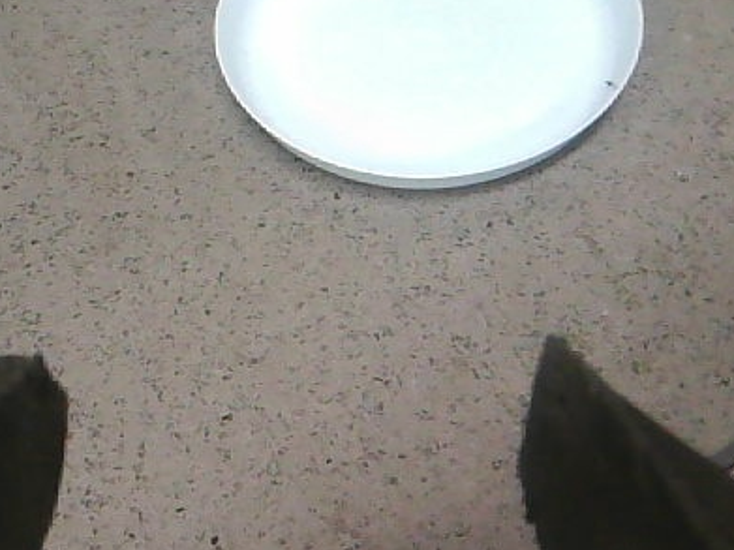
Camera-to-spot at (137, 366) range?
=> 33.6 centimeters or so.
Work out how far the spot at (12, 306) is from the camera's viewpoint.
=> Approximately 35.0 centimeters.
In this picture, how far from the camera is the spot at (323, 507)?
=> Its depth is about 30.9 centimeters.
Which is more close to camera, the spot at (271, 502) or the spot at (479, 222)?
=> The spot at (271, 502), I think.
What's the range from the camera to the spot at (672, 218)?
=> It's 36.3 centimeters away.
